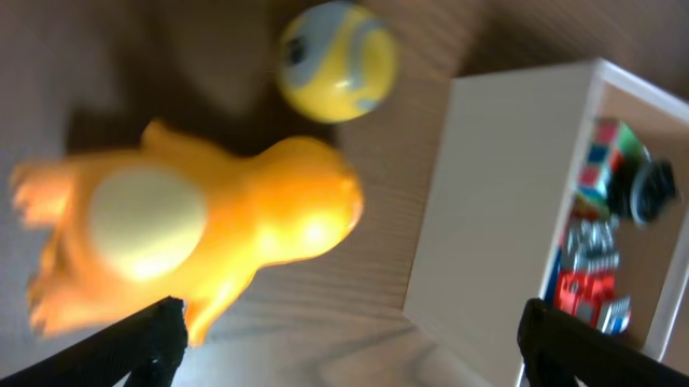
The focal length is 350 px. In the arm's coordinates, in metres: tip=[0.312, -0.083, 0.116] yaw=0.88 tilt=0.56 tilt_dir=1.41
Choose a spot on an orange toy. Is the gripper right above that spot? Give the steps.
Orange toy: at (216, 230)
Spot straight below the gripper: (269, 243)
Error right in the picture ≈ -0.022 m
Error up in the picture ≈ 0.010 m
Picture right, in the arm's axes = (cos(yaw), sin(yaw)) = (cos(0.88), sin(0.88)) = (0.637, 0.771)
Picture up, in the arm's axes = (-sin(yaw), cos(yaw)) = (-0.771, 0.637)
Move = error right × picture right + error up × picture up = -0.022 × (0.637, 0.771) + 0.010 × (-0.771, 0.637) = (-0.022, -0.011) m
New position = tip + move = (0.312, -0.083) + (-0.022, -0.011) = (0.290, -0.094) m
Distance to move = √((-0.022)² + (-0.011)²) = 0.025 m
Lined up (within 0.02 m)? 0.025 ≥ 0.02, so no
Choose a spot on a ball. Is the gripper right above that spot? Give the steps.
Ball: at (336, 60)
Spot straight below the gripper: (269, 243)
Error right in the picture ≈ 0.032 m
Error up in the picture ≈ 0.081 m
Picture right, in the arm's axes = (cos(yaw), sin(yaw)) = (cos(0.88), sin(0.88)) = (0.637, 0.771)
Picture up, in the arm's axes = (-sin(yaw), cos(yaw)) = (-0.771, 0.637)
Move = error right × picture right + error up × picture up = 0.032 × (0.637, 0.771) + 0.081 × (-0.771, 0.637) = (-0.042, 0.076) m
New position = tip + move = (0.312, -0.083) + (-0.042, 0.076) = (0.270, -0.007) m
Distance to move = √((-0.042)² + 0.076²) = 0.087 m
Lined up (within 0.02 m)? 0.087 ≥ 0.02, so no
